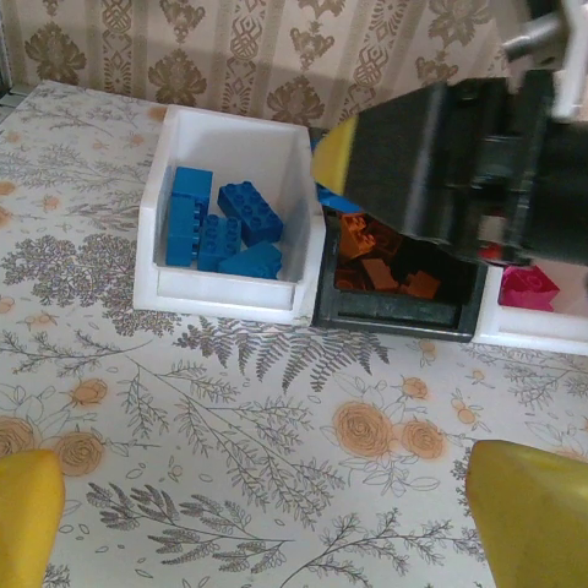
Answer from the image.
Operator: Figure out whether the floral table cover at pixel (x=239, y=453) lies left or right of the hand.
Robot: Left
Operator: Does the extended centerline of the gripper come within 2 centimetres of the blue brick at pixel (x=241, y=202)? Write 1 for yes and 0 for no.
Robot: 0
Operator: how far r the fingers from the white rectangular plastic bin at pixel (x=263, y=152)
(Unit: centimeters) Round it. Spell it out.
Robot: Thirty-six centimetres
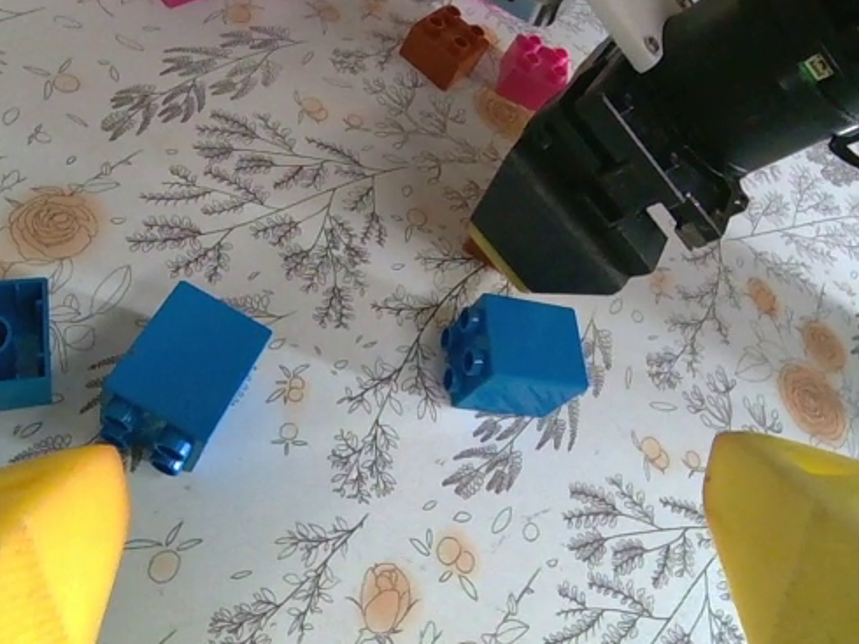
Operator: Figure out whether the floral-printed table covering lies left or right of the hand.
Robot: Left
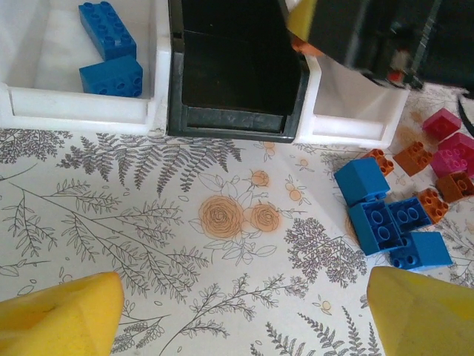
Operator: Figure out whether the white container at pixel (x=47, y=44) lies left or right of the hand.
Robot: Left
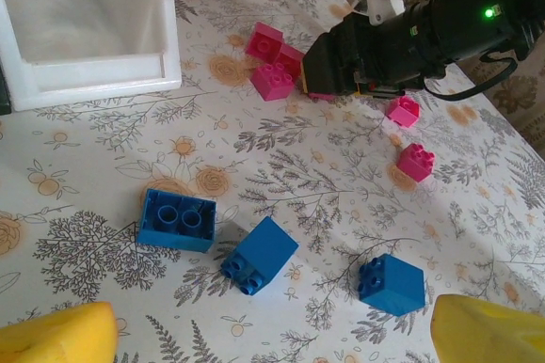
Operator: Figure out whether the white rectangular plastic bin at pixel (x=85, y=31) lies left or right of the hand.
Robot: Left
